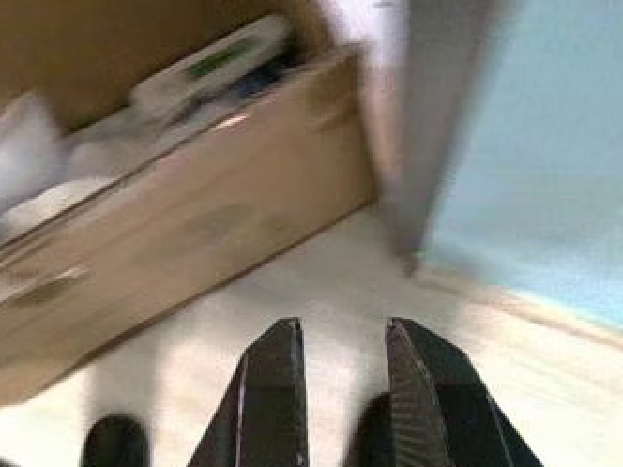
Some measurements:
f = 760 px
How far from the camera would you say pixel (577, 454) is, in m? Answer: Estimated at 0.665 m.
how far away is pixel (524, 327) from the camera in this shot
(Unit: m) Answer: About 0.673 m from the camera.
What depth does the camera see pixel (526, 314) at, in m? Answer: 0.672 m from the camera.
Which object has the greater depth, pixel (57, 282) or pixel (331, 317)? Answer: It would be pixel (331, 317).
